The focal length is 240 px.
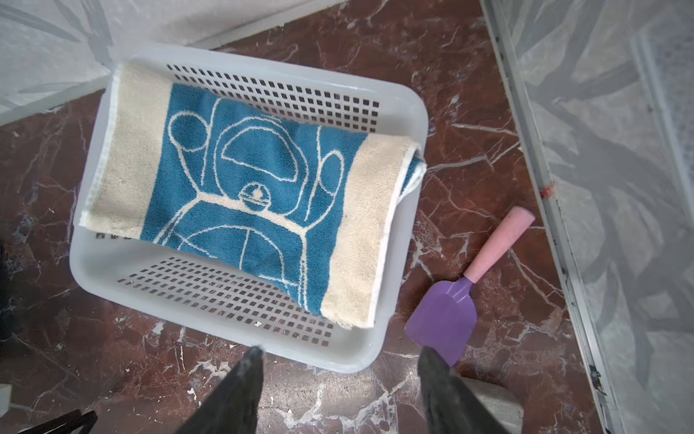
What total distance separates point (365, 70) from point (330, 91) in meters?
0.125

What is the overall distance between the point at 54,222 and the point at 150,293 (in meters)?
0.295

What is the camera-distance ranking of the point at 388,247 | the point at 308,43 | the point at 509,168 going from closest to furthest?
the point at 388,247, the point at 509,168, the point at 308,43

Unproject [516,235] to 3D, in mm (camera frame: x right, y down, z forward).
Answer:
(211, 19, 289)

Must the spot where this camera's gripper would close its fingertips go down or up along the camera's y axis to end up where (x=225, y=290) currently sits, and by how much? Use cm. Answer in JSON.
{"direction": "down", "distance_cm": 3.2}

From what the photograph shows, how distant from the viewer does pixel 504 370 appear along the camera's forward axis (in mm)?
311

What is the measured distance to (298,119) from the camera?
30.7 centimetres

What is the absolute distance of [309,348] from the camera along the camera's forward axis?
0.793ft

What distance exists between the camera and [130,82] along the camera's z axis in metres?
0.269

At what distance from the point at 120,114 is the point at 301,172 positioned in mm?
207

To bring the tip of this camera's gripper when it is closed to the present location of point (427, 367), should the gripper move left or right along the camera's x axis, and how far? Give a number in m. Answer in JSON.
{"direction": "right", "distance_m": 0.032}

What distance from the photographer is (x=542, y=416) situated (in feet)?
0.998

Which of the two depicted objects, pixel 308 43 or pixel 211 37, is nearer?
pixel 308 43

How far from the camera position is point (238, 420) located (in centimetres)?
7.3

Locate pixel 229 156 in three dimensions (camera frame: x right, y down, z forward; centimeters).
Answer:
(-12.5, -6.7, 28.1)

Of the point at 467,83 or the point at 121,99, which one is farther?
the point at 467,83

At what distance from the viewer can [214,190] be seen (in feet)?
0.937

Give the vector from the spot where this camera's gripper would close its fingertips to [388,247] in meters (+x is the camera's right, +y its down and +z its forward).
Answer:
(0.047, -0.025, 0.132)

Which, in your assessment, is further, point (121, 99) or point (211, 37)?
point (211, 37)

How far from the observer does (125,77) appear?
266 millimetres

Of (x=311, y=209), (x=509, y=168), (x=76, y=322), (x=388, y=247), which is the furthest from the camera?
(x=76, y=322)

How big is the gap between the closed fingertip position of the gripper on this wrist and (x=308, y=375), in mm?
294

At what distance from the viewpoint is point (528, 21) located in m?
0.338

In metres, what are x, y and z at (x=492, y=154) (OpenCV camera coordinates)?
(0.205, -0.080, 0.324)

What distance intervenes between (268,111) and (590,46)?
37.0 cm

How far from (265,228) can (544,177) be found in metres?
0.399

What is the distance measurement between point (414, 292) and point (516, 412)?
16.0 centimetres
